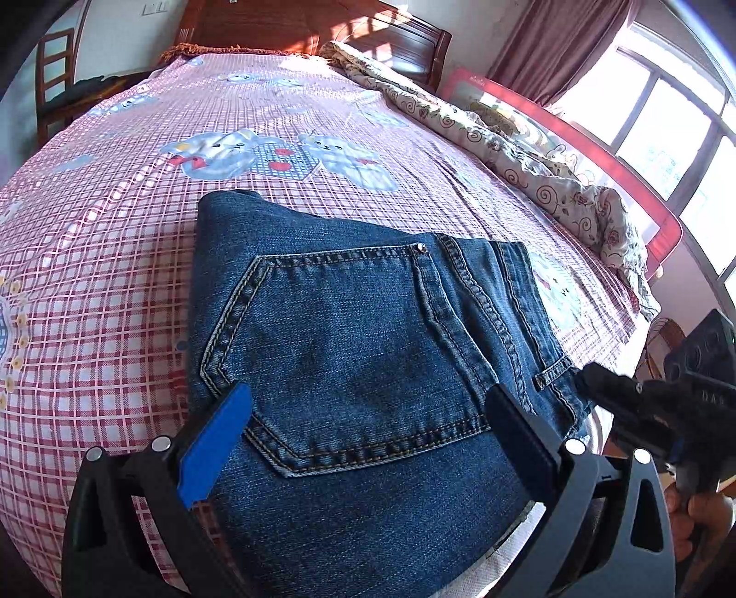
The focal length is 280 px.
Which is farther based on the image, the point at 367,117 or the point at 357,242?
the point at 367,117

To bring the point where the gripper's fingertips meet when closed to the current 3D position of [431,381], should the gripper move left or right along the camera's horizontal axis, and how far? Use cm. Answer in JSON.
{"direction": "right", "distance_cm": 3.0}

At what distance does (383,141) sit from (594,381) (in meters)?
0.50

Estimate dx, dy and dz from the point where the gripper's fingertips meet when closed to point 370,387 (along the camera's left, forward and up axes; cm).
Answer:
(-0.2, -1.6, 0.3)

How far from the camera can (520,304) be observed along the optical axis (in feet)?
0.64

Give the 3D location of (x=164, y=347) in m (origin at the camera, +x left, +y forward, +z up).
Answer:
(0.104, 0.118, -0.020)

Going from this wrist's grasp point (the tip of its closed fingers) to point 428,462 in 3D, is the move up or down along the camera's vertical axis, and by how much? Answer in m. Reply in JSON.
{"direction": "down", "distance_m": 0.028}

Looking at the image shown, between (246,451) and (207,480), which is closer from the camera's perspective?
(207,480)

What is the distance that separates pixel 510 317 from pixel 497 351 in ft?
0.13

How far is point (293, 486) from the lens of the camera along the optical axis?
0.269 ft

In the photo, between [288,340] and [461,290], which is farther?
[461,290]

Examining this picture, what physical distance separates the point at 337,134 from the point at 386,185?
0.17 meters

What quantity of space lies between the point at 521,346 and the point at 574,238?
2.017ft

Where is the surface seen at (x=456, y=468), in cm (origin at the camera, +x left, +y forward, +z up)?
(-3.9, 10.6, -6.9)

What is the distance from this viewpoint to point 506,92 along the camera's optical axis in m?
1.14

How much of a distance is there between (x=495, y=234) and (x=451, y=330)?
268 millimetres

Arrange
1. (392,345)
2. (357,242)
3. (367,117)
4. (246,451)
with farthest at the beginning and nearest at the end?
(367,117)
(357,242)
(392,345)
(246,451)

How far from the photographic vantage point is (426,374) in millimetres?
127

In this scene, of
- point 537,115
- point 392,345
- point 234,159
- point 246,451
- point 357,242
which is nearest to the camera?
point 246,451

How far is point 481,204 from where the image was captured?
16.79 inches

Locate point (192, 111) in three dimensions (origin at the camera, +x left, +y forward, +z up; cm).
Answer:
(29.2, 32.0, 33.3)

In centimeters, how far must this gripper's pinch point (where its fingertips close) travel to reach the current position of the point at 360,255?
6.5

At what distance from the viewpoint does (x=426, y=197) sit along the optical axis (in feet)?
1.13

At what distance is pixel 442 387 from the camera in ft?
0.41

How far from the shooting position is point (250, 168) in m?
0.25

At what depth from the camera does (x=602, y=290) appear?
1.431ft

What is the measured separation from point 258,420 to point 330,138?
0.41 meters
